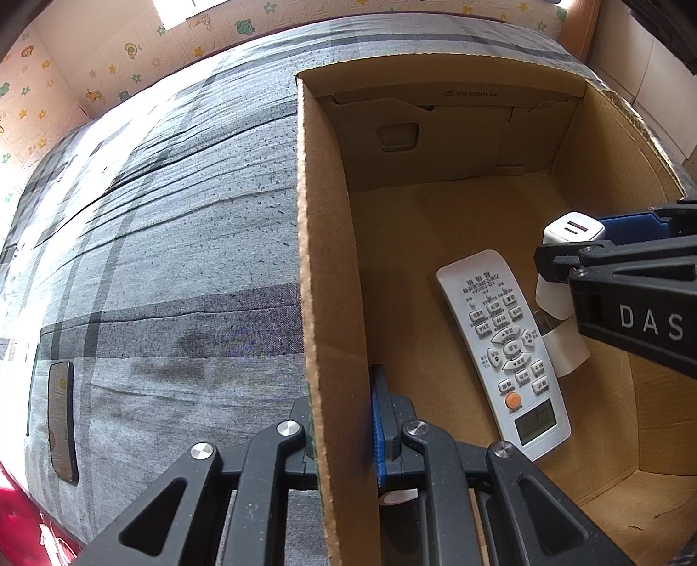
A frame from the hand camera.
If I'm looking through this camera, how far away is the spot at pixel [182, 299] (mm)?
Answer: about 217 millimeters
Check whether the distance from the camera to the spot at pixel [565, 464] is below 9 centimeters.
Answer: no
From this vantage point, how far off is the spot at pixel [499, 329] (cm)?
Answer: about 14.5 centimeters
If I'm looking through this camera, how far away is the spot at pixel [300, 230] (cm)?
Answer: about 8.4 centimeters
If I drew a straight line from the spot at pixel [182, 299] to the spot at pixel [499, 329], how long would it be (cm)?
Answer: about 24.2 centimeters
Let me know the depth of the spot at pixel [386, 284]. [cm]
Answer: about 19.0 centimeters
